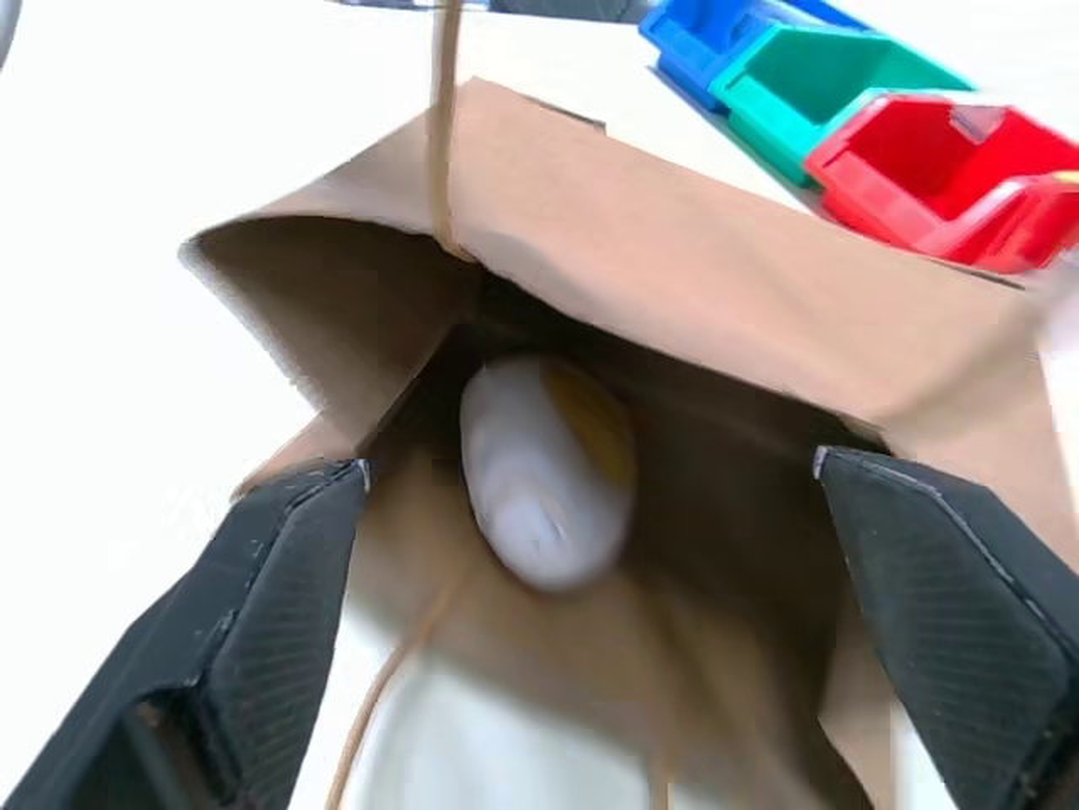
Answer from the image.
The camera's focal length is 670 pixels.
[INFO] the white egg toy width (real): 56 millimetres
[INFO] distance camera to the white egg toy: 201 millimetres
